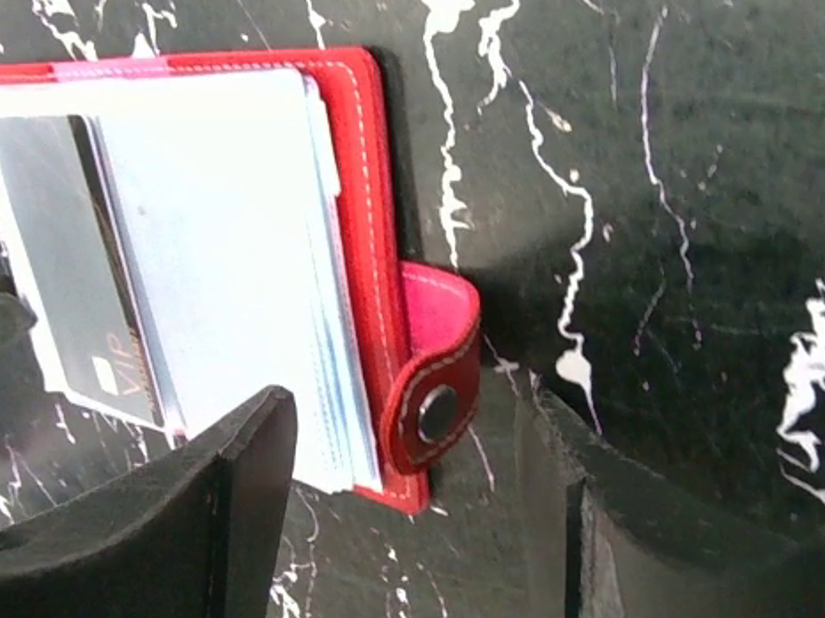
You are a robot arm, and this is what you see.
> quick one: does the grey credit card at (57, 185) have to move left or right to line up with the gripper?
Right.
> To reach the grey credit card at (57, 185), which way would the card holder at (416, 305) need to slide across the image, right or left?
Left.
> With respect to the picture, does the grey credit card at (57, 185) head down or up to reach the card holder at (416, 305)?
Down.
